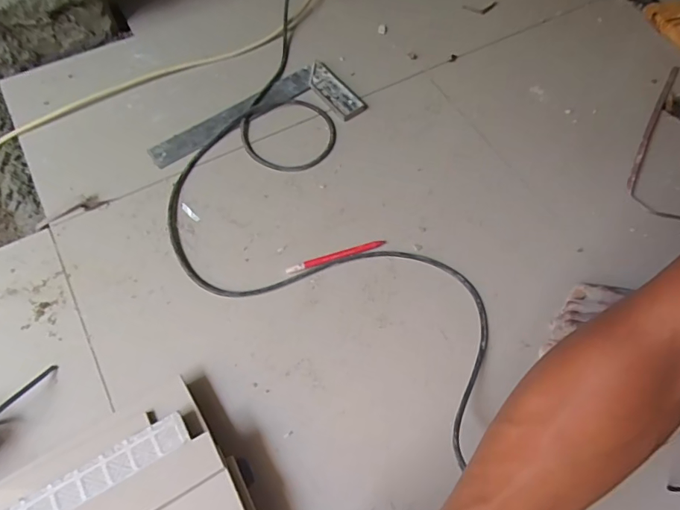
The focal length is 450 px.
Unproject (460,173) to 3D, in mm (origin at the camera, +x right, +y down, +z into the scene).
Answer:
(172, -116, 647)

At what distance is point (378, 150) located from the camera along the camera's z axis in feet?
2.184

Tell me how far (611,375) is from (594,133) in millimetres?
540

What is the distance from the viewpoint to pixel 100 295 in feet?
1.815

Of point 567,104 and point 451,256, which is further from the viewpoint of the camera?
point 567,104

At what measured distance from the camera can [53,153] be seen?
64.3 cm

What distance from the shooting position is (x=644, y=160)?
658 mm

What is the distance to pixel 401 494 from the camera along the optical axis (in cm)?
47.1

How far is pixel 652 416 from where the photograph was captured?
28.1 cm

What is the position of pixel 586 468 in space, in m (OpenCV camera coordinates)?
(0.151, 0.131, 0.277)

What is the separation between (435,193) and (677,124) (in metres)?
0.404

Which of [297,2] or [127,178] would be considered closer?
[127,178]

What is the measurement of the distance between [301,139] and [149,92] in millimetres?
245

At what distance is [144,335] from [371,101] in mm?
465

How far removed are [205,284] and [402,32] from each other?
1.739 feet

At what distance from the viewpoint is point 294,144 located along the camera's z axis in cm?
65.6

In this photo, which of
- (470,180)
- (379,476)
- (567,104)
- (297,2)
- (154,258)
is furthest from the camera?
(297,2)

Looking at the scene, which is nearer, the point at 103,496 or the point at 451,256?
the point at 103,496

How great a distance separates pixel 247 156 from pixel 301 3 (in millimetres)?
391

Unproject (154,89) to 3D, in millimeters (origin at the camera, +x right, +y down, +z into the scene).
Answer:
(-280, -251, 685)

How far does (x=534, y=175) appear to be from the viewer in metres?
0.651

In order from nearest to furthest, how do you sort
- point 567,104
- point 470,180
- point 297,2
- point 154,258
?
point 154,258 → point 470,180 → point 567,104 → point 297,2

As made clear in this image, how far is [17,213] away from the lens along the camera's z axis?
61.3cm
